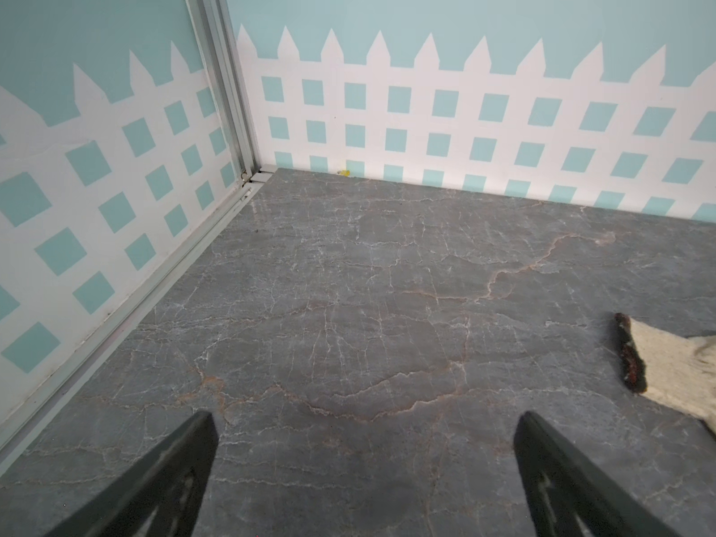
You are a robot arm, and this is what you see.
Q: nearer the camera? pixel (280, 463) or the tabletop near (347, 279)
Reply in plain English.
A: Looking at pixel (280, 463) and the tabletop near (347, 279), what sits nearer the lens is pixel (280, 463).
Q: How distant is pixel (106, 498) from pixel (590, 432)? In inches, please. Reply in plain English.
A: Taking depth into account, pixel (590, 432) and pixel (106, 498) are 9.7 in apart.
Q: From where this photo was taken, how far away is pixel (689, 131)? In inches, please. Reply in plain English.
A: Seen from the camera, pixel (689, 131) lies at a depth of 13.3 in.
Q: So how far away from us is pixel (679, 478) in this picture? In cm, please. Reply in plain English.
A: The depth of pixel (679, 478) is 17.6 cm.
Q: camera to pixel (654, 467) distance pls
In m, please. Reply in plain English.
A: The range from the camera to pixel (654, 467) is 0.180 m.
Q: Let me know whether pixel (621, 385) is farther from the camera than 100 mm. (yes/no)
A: yes
